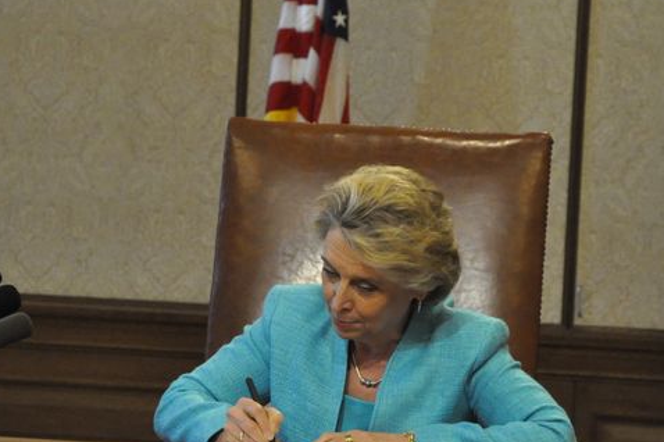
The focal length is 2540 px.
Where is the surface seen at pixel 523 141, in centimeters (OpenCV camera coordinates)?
(37, -16, 497)

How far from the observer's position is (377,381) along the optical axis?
453cm

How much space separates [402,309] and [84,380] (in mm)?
3921

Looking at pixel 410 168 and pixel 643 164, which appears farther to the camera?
pixel 643 164

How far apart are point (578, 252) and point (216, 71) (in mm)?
1335

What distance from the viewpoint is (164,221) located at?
841cm

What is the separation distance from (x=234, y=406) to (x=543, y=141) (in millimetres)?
1090

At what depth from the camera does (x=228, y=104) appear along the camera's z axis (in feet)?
27.3

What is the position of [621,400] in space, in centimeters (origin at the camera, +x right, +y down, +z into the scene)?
(90, 56, 787)

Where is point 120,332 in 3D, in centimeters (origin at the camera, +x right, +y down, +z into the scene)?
(-69, 36, 829)

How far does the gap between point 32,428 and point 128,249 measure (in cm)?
67

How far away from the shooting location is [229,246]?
4961mm

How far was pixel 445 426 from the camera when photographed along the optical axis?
4124 millimetres

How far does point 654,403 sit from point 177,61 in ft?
6.36

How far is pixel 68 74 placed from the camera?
846 cm

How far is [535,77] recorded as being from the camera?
808 cm

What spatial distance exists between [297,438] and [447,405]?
11.0 inches

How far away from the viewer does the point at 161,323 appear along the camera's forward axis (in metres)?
8.22

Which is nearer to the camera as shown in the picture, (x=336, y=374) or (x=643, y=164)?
(x=336, y=374)

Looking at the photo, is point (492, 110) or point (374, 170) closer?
point (374, 170)

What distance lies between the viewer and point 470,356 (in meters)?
4.44
